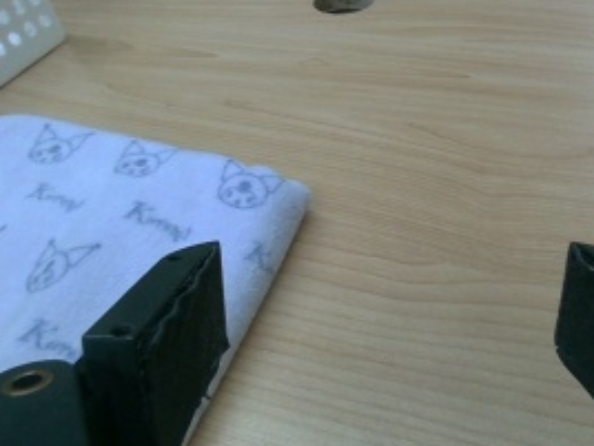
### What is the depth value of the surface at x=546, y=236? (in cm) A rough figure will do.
Roughly 20 cm.

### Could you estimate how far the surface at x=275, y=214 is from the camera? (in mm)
I'd estimate 199 mm.

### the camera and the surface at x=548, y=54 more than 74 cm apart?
no

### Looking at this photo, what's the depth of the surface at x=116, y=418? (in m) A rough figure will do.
0.07 m.

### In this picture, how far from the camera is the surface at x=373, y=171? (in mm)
244 mm from the camera.

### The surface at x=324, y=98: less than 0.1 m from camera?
no

